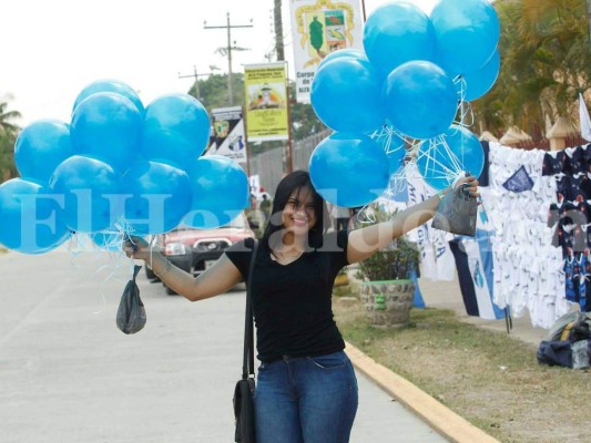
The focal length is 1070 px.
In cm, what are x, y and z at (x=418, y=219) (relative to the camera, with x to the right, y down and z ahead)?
(51, -1, 441)

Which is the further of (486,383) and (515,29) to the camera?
(515,29)

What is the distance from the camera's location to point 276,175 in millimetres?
47976

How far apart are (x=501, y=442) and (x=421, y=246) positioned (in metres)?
6.96

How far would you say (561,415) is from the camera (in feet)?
24.2

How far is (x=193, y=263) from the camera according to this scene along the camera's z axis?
18950 millimetres

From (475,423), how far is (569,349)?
204cm

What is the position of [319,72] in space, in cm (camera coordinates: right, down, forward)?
(10, -64, 461)

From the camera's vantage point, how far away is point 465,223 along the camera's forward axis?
14.2ft

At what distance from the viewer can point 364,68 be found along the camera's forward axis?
4.61 metres

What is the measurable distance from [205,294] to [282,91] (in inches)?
744

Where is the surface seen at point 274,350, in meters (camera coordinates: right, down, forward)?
(-0.08, 0.51, 4.27)

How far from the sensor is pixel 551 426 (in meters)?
7.07

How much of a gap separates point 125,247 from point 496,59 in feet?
6.35

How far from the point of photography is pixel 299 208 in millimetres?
4371

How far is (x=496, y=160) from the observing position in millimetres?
10908

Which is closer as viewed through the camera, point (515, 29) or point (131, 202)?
point (131, 202)

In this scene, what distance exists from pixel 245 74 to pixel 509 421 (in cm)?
1646

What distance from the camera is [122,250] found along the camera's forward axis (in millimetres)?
4470

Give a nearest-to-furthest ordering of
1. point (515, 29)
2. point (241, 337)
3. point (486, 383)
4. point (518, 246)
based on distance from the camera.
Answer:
point (486, 383)
point (518, 246)
point (241, 337)
point (515, 29)

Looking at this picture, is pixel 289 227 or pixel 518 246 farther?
pixel 518 246

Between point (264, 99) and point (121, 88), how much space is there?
18.7 m

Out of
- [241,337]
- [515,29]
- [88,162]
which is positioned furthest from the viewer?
[515,29]
